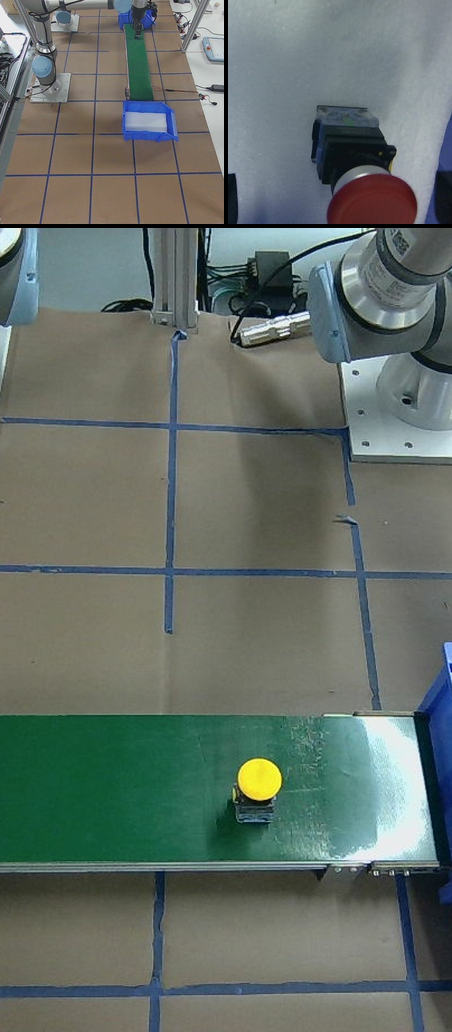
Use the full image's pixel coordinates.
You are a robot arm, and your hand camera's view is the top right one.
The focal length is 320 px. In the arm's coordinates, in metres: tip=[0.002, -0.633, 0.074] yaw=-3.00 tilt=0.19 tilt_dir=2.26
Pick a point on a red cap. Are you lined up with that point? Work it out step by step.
Red cap: pixel (370, 205)
Spot straight below the gripper: (333, 179)
Offset right in the picture ≈ 0.010 m
Offset up in the picture ≈ 0.009 m (measured in the arm's xy plane; from this camera angle, the point appears below the landing spot)
Picture right, in the arm's axes = (cos(yaw), sin(yaw)) = (cos(-3.00), sin(-3.00)) = (-0.990, -0.141)
Picture up, in the arm's axes = (-sin(yaw), cos(yaw)) = (0.141, -0.990)
Move = offset right · picture right + offset up · picture up = 0.010 · (-0.990, -0.141) + 0.009 · (0.141, -0.990) = (-0.009, -0.010) m
New position = tip + move = (0.002, -0.633) + (-0.009, -0.010) = (-0.007, -0.643) m
Distance to move = √((-0.009)² + (-0.010)²) = 0.013 m
Lined up (within 0.02 m)? 0.013 < 0.02, so yes
